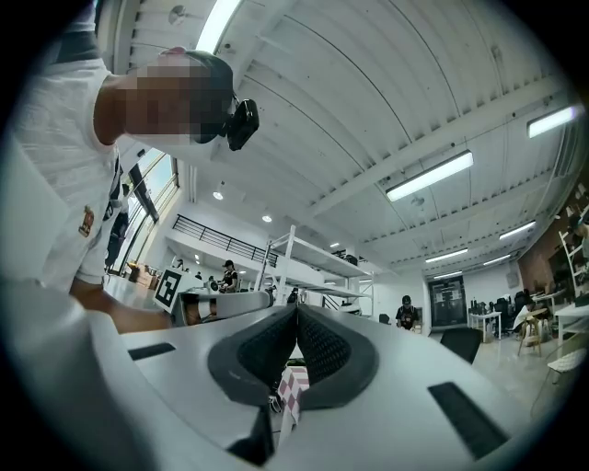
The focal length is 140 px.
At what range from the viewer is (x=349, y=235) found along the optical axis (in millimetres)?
3142

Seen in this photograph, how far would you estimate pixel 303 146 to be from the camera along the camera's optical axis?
1611mm

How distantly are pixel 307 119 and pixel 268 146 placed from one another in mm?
647

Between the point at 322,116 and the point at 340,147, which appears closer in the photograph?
the point at 322,116

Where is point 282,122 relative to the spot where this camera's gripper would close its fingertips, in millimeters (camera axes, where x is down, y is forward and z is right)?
(-1392, 1263, -165)

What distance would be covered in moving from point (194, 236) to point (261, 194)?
5255mm

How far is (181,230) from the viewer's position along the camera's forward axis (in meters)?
5.19

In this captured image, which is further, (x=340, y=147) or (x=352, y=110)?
(x=340, y=147)

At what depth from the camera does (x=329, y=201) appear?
7.040ft

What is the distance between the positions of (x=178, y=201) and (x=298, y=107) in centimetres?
612.0

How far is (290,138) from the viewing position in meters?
1.54

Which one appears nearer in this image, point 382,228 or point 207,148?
point 207,148

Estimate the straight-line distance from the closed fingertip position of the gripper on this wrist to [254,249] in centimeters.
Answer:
711.3

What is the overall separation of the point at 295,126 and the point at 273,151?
477 mm

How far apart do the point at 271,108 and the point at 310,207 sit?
1.66 metres

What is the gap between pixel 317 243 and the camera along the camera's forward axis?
19.872 ft

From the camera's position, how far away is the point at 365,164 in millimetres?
1621

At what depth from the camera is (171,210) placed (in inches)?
173.68

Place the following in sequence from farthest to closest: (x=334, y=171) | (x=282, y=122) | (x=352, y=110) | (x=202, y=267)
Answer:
(x=202, y=267)
(x=334, y=171)
(x=282, y=122)
(x=352, y=110)

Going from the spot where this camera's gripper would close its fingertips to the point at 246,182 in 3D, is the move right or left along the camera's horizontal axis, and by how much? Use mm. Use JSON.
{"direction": "left", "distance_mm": 760}

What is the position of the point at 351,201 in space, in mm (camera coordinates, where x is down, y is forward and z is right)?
(-596, 2292, 947)

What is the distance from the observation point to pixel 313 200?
2473mm

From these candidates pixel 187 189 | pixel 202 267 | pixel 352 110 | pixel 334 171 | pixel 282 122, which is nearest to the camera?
pixel 352 110

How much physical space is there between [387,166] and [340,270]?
177.1 centimetres

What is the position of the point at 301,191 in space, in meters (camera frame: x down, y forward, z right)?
(-0.769, 2.341, 0.082)

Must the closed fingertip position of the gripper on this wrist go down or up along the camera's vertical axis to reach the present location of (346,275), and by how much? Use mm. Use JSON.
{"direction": "down", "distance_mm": 728}

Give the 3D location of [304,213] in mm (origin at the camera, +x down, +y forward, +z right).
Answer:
(-410, 2532, 138)
